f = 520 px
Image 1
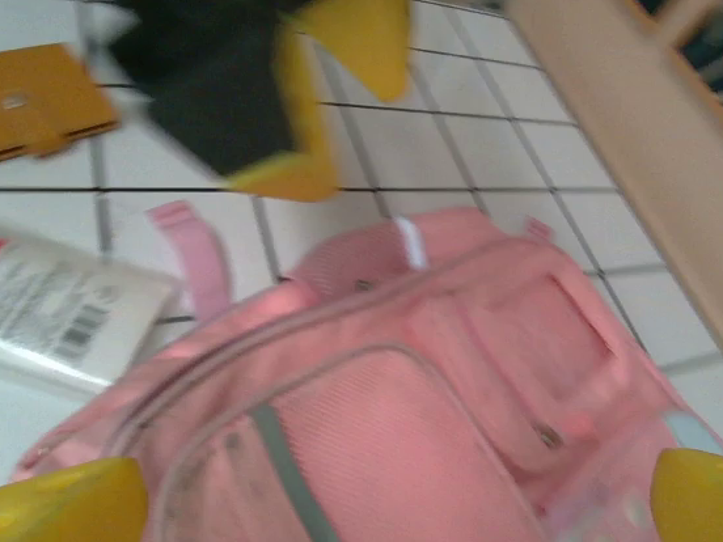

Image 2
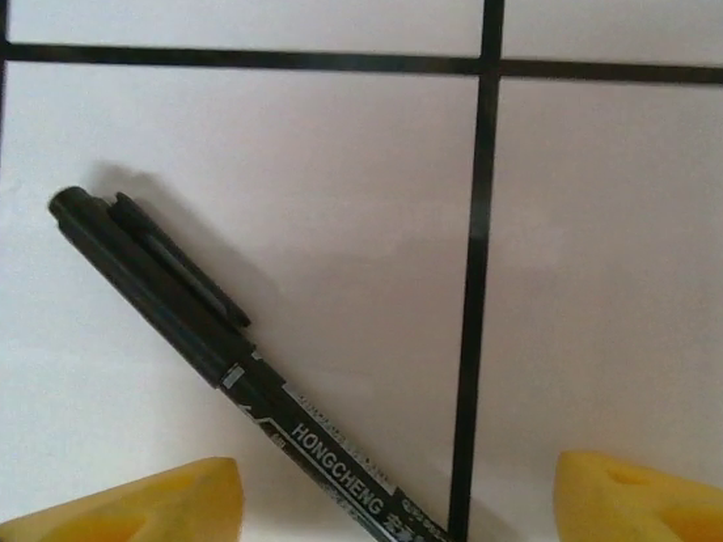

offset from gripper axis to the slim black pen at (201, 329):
left 3.6 centimetres, up 2.2 centimetres
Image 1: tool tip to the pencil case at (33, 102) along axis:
27.6 centimetres
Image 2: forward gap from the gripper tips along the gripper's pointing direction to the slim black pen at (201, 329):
1.6 centimetres
